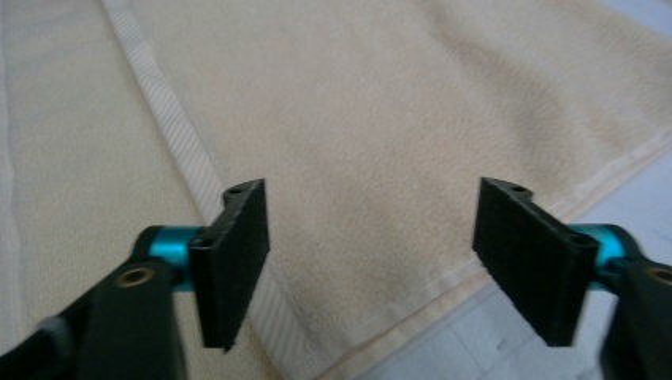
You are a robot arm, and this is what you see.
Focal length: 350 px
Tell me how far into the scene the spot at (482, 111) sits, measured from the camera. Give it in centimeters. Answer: 19.6
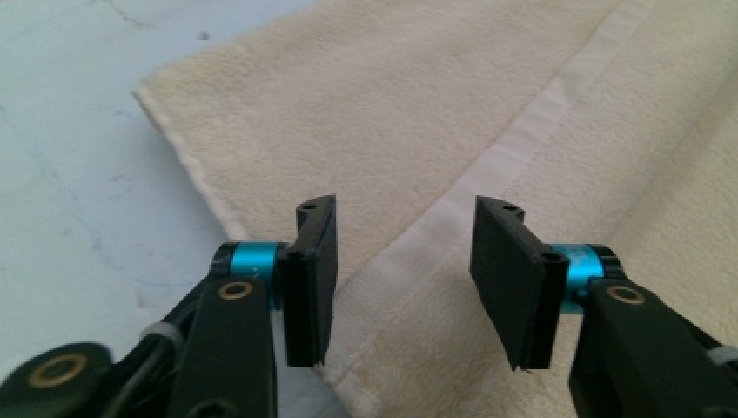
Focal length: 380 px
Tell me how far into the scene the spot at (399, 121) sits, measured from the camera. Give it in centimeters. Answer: 16.5
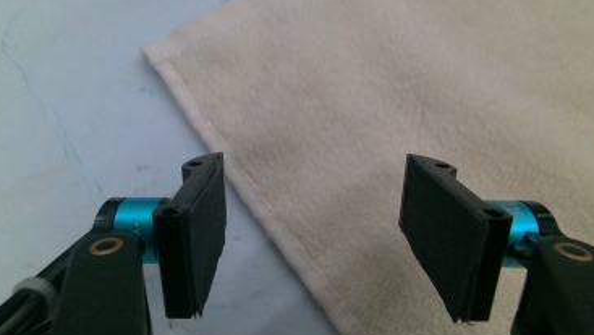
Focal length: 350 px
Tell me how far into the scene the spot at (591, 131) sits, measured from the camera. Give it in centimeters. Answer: 14.2
